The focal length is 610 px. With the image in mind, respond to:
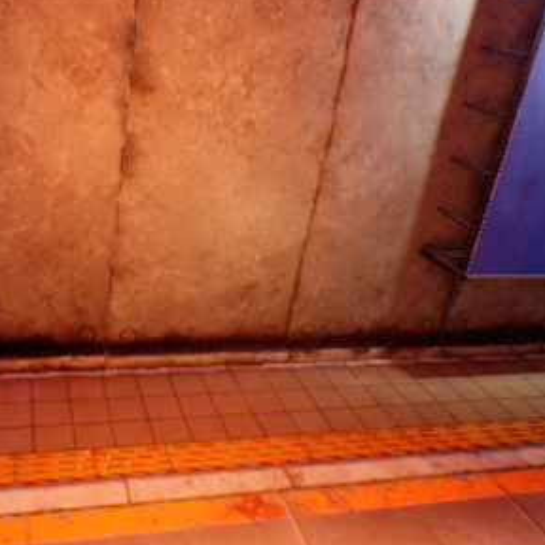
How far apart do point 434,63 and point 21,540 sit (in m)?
5.49

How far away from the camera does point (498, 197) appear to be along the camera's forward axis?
627 centimetres

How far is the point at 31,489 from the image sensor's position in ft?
14.8

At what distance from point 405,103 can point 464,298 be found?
8.52 feet

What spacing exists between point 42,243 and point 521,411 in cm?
523

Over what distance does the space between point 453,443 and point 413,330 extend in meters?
1.67

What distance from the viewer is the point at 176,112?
17.5 feet

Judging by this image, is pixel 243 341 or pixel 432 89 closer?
pixel 432 89

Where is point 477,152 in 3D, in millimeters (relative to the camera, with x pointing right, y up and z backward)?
(2089, 1297, -6798)

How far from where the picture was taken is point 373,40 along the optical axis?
5.77 m

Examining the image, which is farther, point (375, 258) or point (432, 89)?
point (375, 258)

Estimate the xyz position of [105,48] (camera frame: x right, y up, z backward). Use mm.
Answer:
(-1422, 1905, -4837)

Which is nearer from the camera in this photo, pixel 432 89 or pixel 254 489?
pixel 254 489

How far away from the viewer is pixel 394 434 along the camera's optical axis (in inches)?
243

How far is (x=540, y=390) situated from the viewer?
24.7 ft

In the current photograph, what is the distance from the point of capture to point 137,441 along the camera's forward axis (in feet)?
17.2

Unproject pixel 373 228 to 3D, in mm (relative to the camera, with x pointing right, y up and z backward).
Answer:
(1014, 499, -6712)

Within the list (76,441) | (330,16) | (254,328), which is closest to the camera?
(76,441)

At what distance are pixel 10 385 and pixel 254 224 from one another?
2.85 m

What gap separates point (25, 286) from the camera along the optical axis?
5.48 m

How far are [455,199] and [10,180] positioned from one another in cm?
465

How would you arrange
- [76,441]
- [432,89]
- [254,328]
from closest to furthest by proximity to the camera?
[76,441]
[432,89]
[254,328]

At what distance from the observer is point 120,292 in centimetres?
590
